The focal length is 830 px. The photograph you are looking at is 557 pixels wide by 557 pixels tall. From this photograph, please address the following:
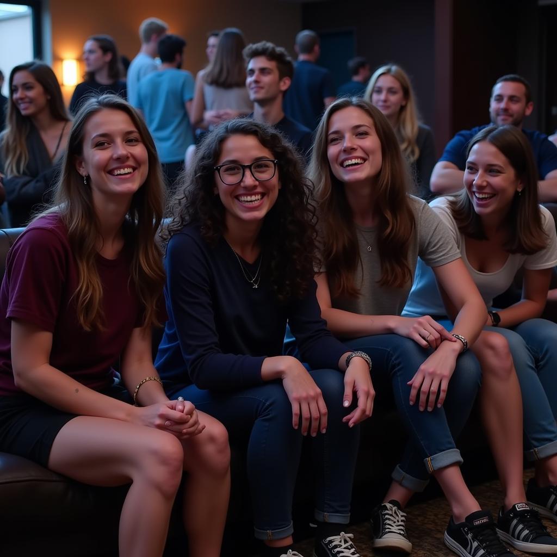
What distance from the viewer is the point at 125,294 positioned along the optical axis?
6.79 ft

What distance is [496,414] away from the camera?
2299 mm

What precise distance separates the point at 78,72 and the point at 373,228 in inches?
260

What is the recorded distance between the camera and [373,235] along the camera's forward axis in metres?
2.49

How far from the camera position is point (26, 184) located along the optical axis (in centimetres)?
349

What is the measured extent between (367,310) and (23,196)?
171 centimetres

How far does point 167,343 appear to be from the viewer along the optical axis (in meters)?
2.29

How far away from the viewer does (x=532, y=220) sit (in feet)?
8.72

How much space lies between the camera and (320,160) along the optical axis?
2494 mm

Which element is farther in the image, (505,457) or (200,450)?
(505,457)

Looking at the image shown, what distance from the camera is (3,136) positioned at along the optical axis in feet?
12.1

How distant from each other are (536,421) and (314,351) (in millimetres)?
684

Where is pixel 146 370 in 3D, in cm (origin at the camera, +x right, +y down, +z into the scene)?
(-34, 23, 212)

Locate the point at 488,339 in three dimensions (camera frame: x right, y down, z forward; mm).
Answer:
(595, 172, 2342)

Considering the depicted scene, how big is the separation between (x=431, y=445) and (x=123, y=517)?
82cm

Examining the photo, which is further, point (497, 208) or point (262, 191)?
point (497, 208)

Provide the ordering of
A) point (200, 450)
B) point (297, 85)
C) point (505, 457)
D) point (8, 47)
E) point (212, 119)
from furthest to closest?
point (8, 47) → point (297, 85) → point (212, 119) → point (505, 457) → point (200, 450)

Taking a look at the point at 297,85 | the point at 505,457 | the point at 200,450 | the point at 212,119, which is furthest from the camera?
the point at 297,85

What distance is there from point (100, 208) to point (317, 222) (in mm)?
633

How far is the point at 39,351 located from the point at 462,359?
1.11 metres

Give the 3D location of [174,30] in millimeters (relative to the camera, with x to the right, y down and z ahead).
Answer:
(-1177, -2805, 9344)

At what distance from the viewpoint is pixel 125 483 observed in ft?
6.03

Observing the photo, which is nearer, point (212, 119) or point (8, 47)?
point (212, 119)
